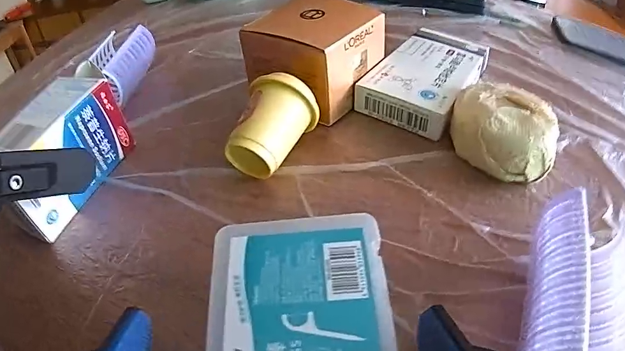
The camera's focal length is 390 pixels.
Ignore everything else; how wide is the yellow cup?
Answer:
2.6 cm
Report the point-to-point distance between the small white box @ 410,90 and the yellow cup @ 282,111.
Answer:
6.8 cm
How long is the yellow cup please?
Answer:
4.8 cm
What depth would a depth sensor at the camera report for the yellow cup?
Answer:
16.6 cm
